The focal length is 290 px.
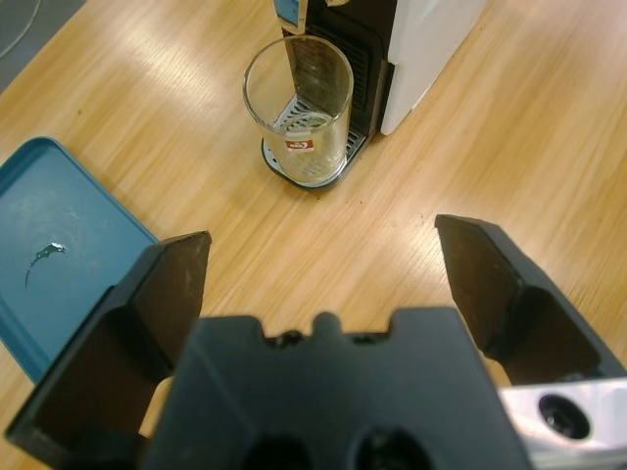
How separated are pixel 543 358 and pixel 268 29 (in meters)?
0.394

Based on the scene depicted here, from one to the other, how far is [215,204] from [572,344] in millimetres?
290

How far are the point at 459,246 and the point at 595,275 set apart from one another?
0.257 meters

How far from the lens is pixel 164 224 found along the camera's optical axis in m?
0.292

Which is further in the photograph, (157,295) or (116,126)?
(116,126)

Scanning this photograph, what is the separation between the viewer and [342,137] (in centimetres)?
22.1

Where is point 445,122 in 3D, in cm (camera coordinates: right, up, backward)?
(12.7, 13.3, -29.5)

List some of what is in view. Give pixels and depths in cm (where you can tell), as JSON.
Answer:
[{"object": "blue tray", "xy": [49, 265], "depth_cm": 28.8}, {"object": "clear glass cup", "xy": [299, 112]}]

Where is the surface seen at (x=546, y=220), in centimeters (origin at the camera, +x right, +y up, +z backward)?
(21.3, 3.1, -27.2)

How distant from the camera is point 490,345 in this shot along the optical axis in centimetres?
8.5

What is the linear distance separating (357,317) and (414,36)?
21.4cm

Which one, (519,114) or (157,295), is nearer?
(157,295)

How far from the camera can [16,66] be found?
1.273 meters

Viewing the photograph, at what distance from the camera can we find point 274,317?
0.886 feet

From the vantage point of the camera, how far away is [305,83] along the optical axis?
0.253 metres

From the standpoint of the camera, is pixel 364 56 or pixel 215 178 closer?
pixel 364 56

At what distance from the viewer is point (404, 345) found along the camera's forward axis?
5.1cm

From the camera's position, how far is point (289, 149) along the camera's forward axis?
0.680ft
